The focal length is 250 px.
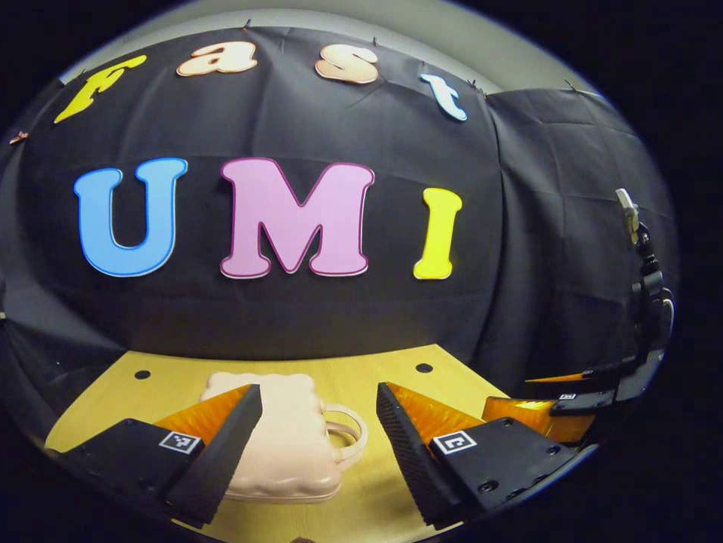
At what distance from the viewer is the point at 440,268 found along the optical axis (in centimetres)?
72.6

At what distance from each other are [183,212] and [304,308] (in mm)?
403

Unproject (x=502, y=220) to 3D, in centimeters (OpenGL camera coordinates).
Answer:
(56.5, 22.4, -81.8)

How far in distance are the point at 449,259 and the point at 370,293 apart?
0.960 feet

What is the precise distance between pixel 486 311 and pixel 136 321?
3.965 ft

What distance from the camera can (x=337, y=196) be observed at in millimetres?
553

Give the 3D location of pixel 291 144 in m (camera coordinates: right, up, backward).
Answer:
(-0.152, 0.348, -0.486)

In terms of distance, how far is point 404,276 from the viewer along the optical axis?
679mm

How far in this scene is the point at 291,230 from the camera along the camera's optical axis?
523 millimetres

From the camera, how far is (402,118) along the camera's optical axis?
589 millimetres

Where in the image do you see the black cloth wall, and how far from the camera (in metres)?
(291, 324), 0.605 metres

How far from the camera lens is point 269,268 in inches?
20.64

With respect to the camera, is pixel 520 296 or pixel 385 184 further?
pixel 520 296

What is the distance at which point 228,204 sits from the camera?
1.493ft

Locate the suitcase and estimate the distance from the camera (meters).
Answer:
(282, 445), 0.224 meters

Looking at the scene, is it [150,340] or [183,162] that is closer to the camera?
[183,162]

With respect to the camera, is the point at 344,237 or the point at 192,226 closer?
the point at 192,226

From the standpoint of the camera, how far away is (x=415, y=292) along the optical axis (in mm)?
713

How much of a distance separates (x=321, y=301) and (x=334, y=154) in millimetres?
427

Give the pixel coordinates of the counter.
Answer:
(366, 488)
